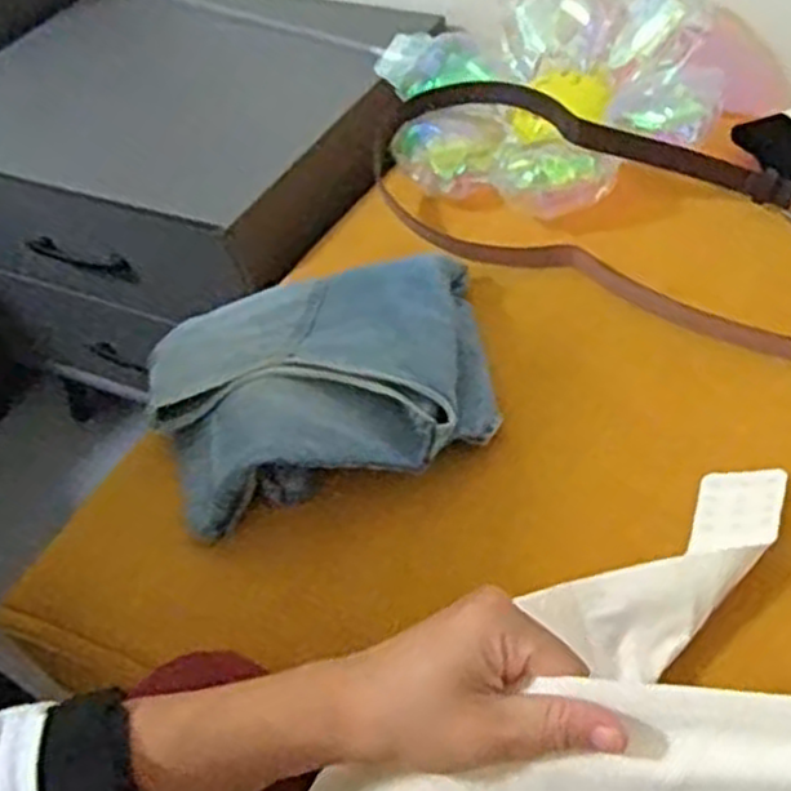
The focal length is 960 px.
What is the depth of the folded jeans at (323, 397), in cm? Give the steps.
Edges: (155, 429), (476, 321)
Physical size ≈ 24.7 cm
Apparent size = sqrt((476 - 155)^2 + (429 - 321)^2) = 339 px
Distance = focal length * physical size / apparent size = 960 * 24.7 / 339 = 69.9 cm
